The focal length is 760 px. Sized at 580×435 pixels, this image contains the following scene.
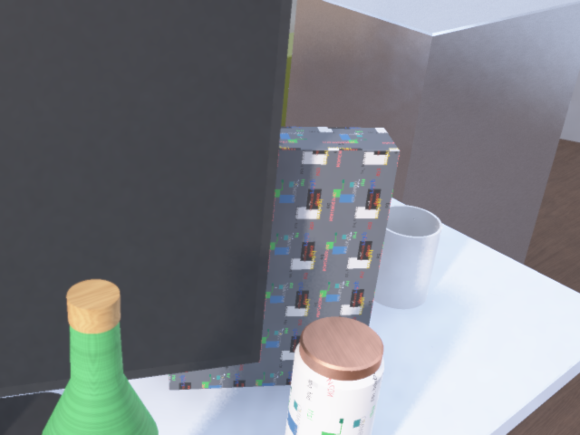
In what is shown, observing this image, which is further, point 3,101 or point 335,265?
point 335,265

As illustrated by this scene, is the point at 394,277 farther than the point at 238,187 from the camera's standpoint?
Yes

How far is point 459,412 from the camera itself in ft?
2.68

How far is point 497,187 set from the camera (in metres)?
1.94

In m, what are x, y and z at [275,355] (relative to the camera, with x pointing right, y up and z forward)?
(-0.015, -0.146, 0.803)

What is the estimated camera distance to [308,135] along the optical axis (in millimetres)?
715

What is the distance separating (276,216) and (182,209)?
12.8cm

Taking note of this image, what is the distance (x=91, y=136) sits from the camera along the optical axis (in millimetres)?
558

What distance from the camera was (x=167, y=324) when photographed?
26.19 inches

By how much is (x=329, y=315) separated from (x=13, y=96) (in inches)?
15.66

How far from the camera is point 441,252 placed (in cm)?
110.3

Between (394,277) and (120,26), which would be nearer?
(120,26)

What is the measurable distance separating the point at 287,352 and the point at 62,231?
30.6 centimetres

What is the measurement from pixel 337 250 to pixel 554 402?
1.33 m

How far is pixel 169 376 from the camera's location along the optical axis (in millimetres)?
793

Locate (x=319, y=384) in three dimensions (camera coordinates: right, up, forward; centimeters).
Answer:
(2.5, -14.0, 63.6)

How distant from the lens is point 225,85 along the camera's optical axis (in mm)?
571

